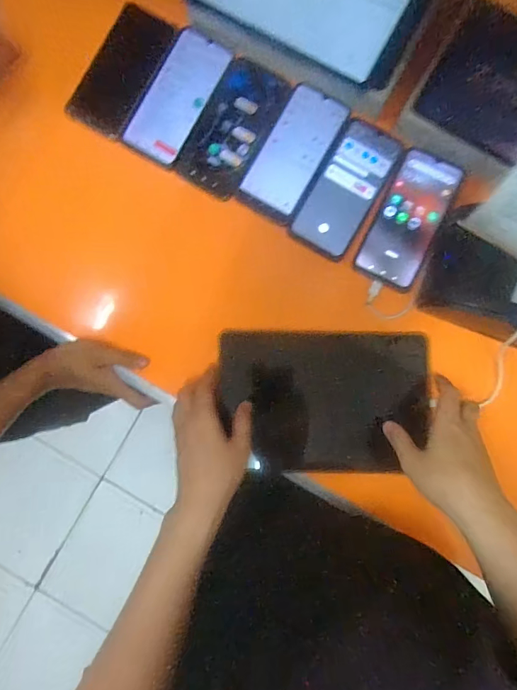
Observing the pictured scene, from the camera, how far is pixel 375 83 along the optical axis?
1.597ft

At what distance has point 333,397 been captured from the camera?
0.529 m

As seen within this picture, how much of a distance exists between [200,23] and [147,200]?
209mm

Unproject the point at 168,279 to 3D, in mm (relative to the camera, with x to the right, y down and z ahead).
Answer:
(-110, -81, 528)

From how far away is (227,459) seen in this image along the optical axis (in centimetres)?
43.2

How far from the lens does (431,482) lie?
1.325 ft

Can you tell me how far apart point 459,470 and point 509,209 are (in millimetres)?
239

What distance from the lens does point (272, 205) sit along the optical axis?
20.37 inches

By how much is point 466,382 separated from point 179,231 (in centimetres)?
40.0

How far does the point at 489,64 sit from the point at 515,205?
27.9 cm

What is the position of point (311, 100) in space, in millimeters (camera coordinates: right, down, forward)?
(63, -291, 509)

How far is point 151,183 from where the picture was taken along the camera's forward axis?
51.7cm

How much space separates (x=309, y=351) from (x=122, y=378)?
9.11 inches

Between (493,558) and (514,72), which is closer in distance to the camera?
(493,558)

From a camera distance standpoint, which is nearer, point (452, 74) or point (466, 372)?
point (452, 74)

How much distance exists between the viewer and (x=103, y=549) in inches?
52.17

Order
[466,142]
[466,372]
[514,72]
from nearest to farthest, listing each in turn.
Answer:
[514,72] → [466,142] → [466,372]

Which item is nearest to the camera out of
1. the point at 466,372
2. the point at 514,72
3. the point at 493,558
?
the point at 493,558

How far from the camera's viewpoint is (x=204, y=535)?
0.390 metres

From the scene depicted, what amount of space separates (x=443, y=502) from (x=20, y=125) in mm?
602

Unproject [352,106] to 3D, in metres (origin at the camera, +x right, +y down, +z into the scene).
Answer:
(0.111, -0.282, 0.507)

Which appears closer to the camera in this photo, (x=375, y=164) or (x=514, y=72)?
(x=514, y=72)

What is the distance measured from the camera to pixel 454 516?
1.250 ft
